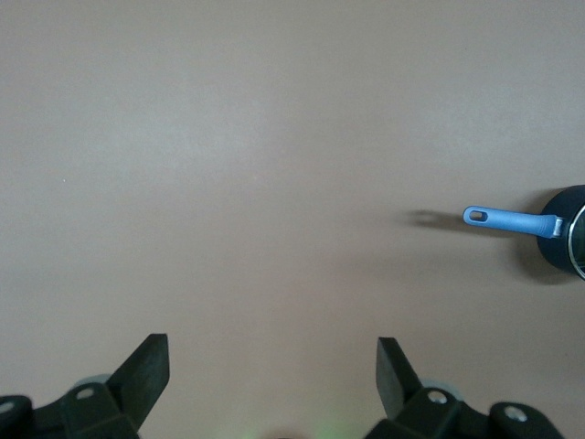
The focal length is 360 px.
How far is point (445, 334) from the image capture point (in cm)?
66.9

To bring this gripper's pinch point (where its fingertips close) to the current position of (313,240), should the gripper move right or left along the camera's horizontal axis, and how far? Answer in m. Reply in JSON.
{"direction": "right", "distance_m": 0.042}

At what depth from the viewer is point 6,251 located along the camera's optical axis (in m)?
0.657

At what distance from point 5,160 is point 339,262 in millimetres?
631

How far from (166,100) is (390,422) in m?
0.636

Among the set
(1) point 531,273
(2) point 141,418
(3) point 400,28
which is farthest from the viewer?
(1) point 531,273

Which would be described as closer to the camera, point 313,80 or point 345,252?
point 313,80

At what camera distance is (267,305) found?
666 mm

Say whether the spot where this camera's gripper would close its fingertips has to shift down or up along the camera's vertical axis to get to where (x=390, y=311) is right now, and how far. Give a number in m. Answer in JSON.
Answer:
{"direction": "down", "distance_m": 0.103}

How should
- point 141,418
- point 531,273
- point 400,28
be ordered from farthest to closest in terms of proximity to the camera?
1. point 531,273
2. point 400,28
3. point 141,418

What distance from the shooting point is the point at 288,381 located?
0.688m

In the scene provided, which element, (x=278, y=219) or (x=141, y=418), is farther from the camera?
(x=278, y=219)

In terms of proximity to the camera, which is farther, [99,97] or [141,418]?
[99,97]

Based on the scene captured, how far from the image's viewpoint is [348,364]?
681mm

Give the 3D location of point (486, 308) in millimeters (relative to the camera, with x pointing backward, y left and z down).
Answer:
(-660, -359, 160)

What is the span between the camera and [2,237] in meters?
0.653

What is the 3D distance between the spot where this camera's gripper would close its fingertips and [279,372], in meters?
0.569

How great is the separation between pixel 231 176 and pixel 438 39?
1.379ft

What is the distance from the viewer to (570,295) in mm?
654

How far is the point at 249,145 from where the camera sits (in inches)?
24.47

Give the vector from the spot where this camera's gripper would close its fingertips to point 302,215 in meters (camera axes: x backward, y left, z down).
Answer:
(-0.474, -0.022, -0.077)

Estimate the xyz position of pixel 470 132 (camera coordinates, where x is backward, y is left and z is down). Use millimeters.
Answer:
(-613, -304, -159)

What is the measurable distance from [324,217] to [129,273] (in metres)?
0.377

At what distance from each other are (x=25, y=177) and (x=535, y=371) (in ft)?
3.348

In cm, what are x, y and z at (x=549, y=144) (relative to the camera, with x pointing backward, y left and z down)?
(-61.4, -44.5, -13.9)

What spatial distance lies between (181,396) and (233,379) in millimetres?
112

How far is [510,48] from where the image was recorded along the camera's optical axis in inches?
23.25
